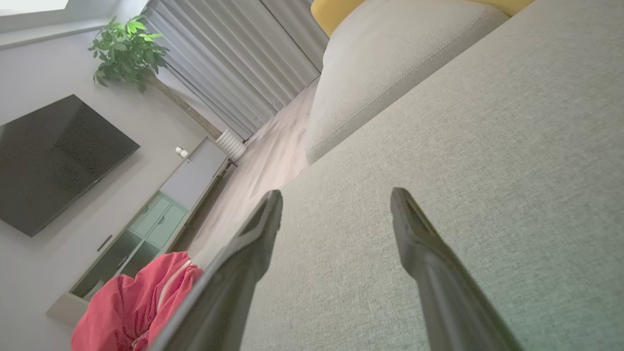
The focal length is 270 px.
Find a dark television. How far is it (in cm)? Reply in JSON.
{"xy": [42, 159], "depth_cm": 194.6}
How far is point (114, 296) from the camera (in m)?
0.41
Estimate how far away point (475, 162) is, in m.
0.21
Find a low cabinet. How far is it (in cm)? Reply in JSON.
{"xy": [163, 204], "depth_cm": 226.3}
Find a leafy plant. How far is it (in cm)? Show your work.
Position in the image: (127, 52)
Edges: (99, 84), (150, 33)
Apparent size = sqrt((150 - 99)**2 + (84 - 33)**2) = 72 px
Real size ~ 79.3 cm
Distance from the camera = focal length * real size / apparent size = 270 * 79.3 / 72 = 297.4 cm
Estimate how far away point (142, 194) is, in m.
2.53
